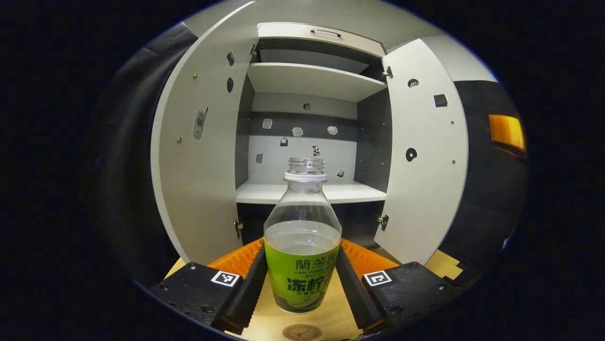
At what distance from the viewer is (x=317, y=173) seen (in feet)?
0.36

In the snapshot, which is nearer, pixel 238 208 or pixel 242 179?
pixel 238 208

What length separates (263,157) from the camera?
60.8 cm

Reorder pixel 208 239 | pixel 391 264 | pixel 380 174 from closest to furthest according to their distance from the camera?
1. pixel 391 264
2. pixel 208 239
3. pixel 380 174

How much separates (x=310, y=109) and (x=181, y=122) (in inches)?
22.75

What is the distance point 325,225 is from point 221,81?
0.28 metres

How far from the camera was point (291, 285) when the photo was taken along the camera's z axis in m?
0.09

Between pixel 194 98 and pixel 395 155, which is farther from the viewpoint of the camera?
pixel 395 155

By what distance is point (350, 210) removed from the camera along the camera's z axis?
2.143 ft

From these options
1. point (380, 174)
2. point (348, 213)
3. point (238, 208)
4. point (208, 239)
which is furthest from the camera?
point (348, 213)

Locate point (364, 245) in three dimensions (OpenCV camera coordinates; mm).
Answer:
(209, 275, 422)

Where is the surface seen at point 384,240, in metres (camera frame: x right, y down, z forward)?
(0.268, 0.250, 0.394)

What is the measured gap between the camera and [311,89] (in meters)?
0.53

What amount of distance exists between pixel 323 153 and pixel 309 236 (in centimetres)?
57.9

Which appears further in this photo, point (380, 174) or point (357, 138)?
point (357, 138)

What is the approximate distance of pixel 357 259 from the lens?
0.10m

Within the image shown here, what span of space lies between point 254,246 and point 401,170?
16.41 inches

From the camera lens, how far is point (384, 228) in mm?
408

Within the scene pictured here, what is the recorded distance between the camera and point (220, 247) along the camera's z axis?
9.20 inches

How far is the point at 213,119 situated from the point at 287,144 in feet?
1.38

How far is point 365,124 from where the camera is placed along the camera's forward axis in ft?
1.89

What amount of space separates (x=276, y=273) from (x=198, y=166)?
0.18 metres

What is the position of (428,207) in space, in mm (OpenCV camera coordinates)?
(296, 92, 252)
